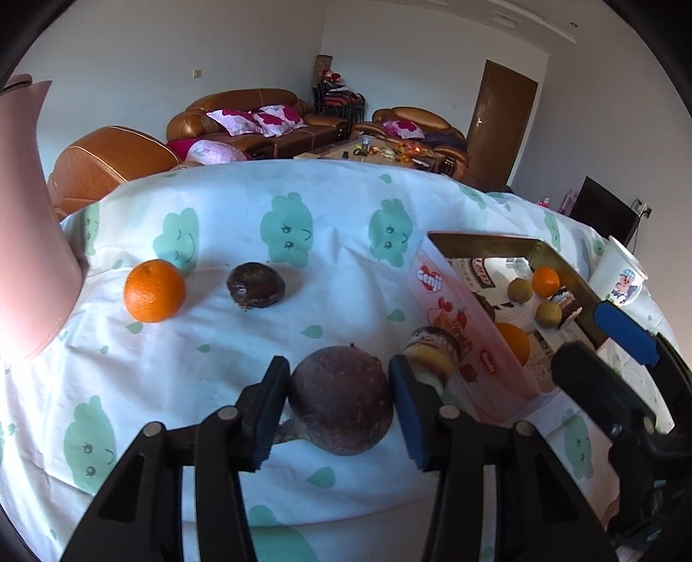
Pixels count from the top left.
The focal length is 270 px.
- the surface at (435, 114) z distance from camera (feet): 10.0
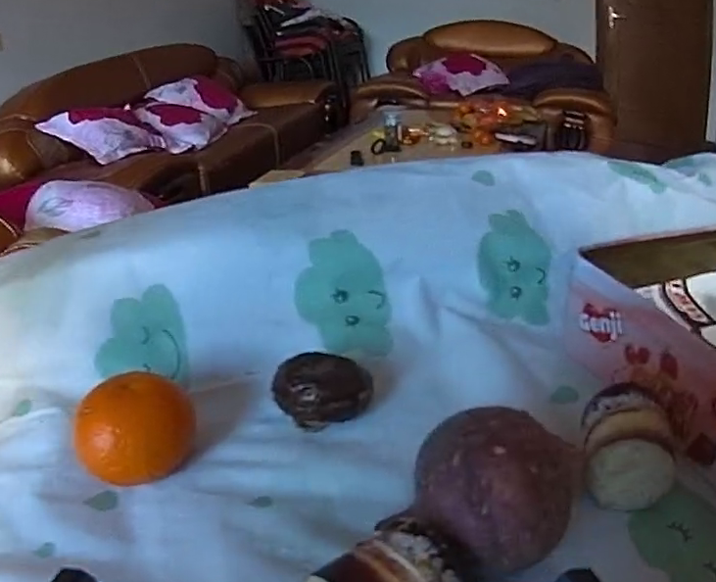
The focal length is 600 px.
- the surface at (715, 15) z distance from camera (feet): 11.6
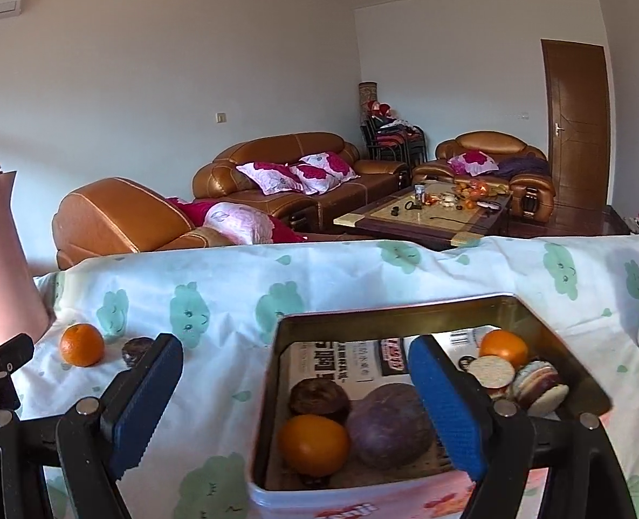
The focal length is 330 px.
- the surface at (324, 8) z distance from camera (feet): 11.1
